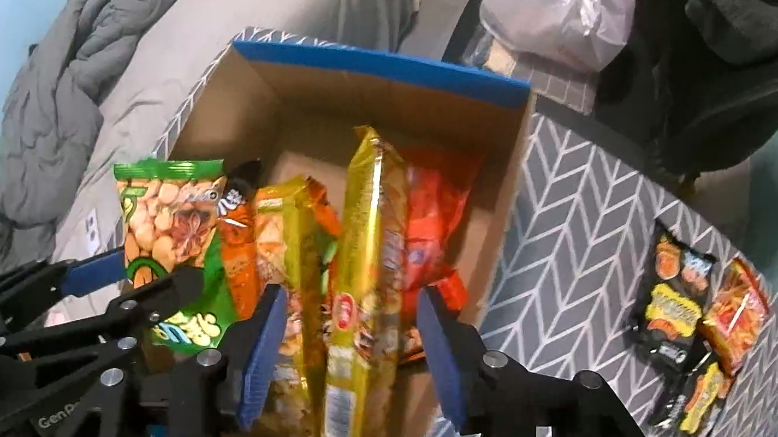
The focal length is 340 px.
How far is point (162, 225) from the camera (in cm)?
15.3
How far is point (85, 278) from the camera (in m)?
0.136
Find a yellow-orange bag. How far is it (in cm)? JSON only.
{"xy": [287, 250], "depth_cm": 20.6}
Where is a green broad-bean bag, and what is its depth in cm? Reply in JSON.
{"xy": [168, 206], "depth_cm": 15.5}
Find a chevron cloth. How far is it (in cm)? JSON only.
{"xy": [582, 212], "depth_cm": 22.5}
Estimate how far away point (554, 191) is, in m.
0.237
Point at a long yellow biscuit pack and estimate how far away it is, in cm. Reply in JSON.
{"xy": [364, 293], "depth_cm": 18.2}
